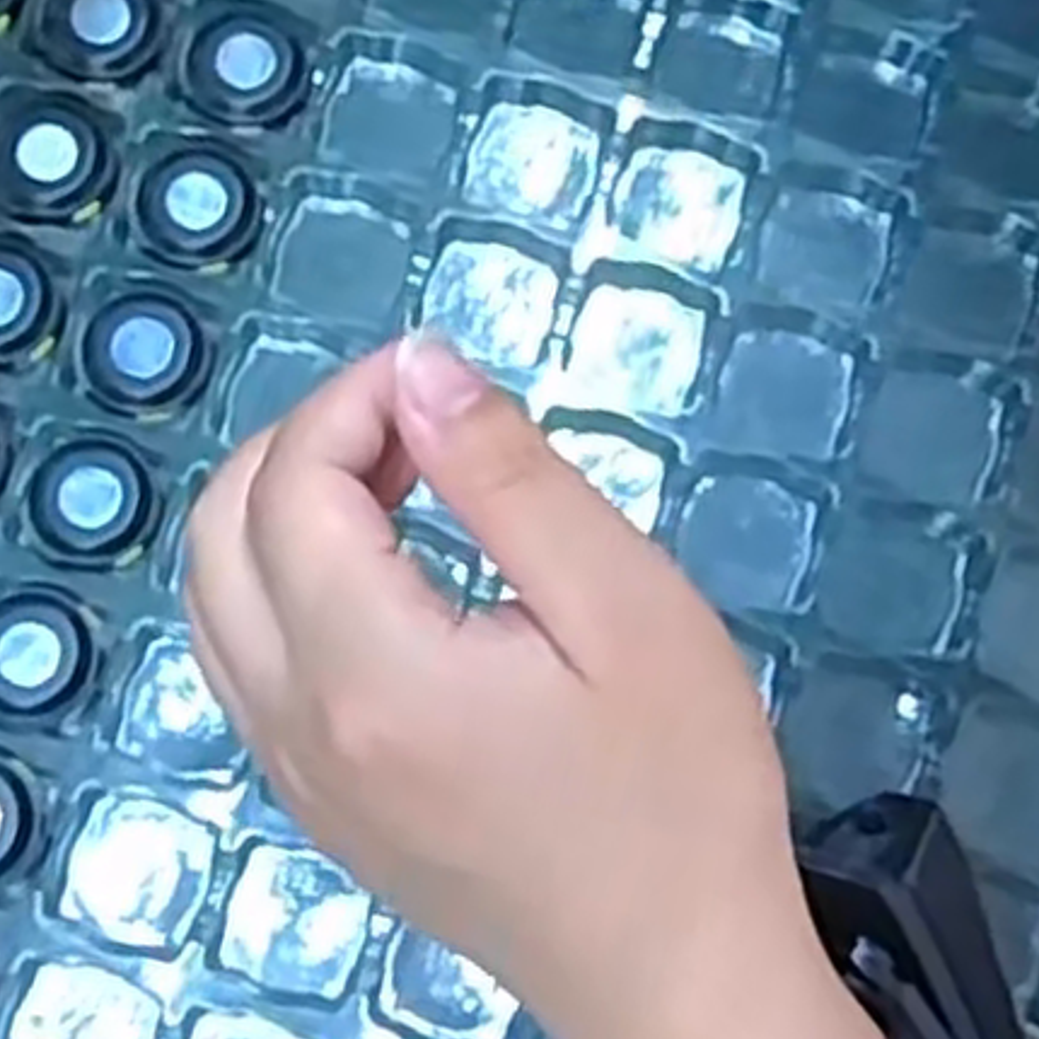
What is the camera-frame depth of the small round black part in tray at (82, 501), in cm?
38.1
